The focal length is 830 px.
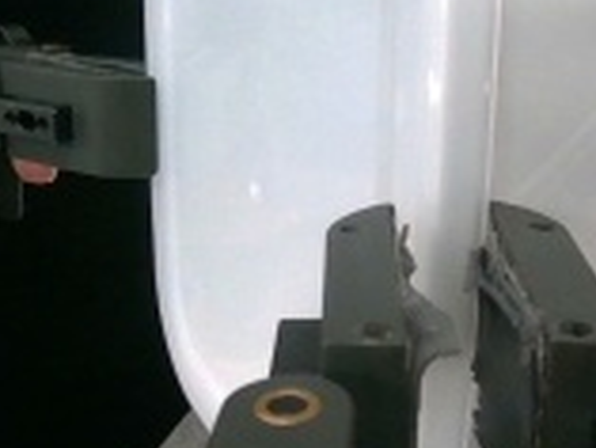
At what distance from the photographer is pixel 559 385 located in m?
0.075

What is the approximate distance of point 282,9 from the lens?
0.163m

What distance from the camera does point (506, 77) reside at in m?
0.120

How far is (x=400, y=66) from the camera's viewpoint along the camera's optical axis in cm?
11.5

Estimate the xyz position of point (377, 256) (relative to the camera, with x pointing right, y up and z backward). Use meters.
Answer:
(0.009, -0.004, -0.093)

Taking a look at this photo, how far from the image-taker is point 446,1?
0.104 m

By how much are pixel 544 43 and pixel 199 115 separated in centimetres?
9.4

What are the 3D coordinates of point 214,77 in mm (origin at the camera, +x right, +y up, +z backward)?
(-18, 33, -187)

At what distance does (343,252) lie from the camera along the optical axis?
0.095 meters

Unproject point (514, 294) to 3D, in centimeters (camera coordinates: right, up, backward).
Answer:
(2.4, -0.8, -8.9)

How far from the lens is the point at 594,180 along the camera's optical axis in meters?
0.149

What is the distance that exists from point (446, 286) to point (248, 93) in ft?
0.265

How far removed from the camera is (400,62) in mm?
115

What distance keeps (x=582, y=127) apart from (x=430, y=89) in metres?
0.046

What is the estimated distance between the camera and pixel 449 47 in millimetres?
105
